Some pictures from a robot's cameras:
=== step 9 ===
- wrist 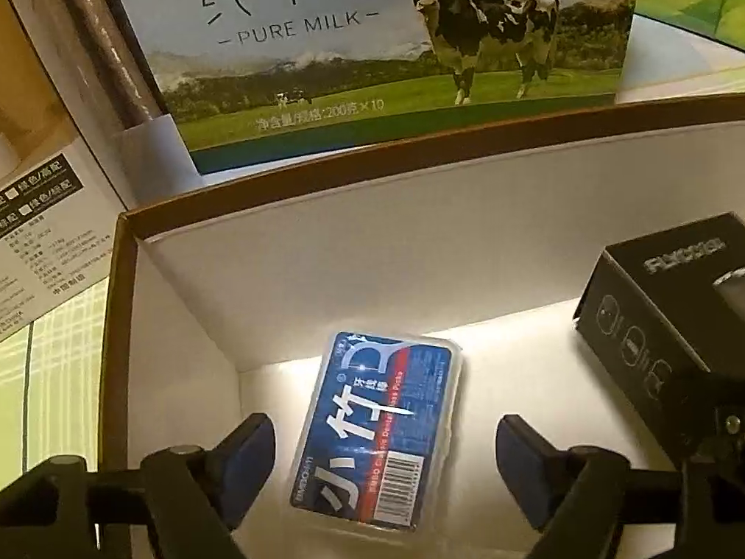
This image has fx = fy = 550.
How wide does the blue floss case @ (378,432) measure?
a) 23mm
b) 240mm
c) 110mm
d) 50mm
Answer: d
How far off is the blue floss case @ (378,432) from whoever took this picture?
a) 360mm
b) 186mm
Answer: b
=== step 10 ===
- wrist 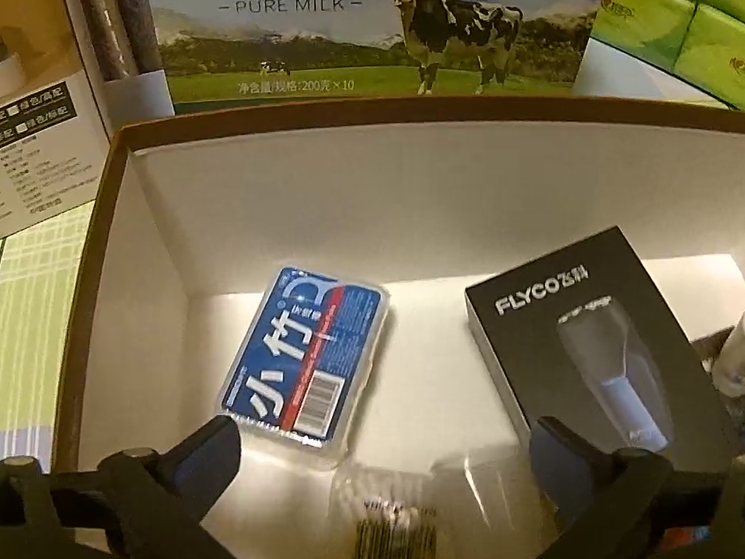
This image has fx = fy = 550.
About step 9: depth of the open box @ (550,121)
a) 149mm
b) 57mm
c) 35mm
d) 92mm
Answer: a
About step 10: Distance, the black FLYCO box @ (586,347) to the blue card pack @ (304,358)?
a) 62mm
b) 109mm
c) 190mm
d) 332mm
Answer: b
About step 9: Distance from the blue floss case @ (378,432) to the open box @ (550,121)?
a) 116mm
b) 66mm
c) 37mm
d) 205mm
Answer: a
